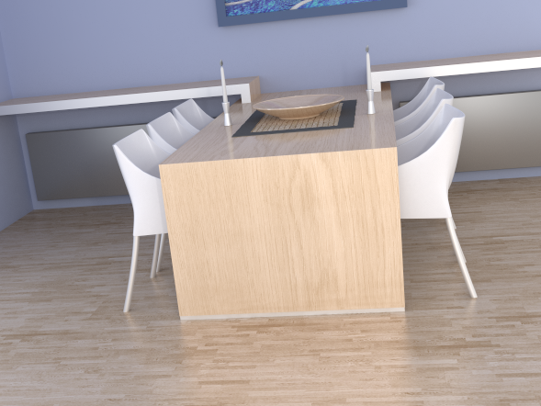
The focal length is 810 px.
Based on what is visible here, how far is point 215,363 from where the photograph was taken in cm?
317

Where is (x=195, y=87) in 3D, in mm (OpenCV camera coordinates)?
(-491, -747, 5332)

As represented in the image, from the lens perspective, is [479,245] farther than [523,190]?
No

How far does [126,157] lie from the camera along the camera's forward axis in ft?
12.0

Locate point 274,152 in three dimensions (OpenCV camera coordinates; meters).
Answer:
(0.01, -0.21, 3.48)

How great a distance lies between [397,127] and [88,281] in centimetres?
187

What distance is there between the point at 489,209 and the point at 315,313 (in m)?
1.81

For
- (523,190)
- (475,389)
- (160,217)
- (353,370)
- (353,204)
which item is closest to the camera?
(475,389)

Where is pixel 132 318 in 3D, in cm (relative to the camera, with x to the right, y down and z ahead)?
(-64, 53, 373)

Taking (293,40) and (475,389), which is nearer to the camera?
(475,389)

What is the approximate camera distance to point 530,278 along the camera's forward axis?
375 cm

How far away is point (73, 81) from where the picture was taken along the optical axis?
5856 millimetres

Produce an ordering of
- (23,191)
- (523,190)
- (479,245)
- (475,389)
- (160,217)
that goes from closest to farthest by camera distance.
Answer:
(475,389) → (160,217) → (479,245) → (523,190) → (23,191)

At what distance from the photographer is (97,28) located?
574cm

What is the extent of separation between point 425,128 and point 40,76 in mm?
3073

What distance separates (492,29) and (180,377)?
3444 millimetres

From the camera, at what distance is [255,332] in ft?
11.3

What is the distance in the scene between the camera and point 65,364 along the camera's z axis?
3.30 metres

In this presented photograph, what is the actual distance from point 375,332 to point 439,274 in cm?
73

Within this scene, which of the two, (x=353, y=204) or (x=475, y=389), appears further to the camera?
(x=353, y=204)

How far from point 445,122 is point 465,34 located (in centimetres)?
181

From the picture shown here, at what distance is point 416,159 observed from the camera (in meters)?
3.50

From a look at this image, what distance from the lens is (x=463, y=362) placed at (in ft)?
9.79
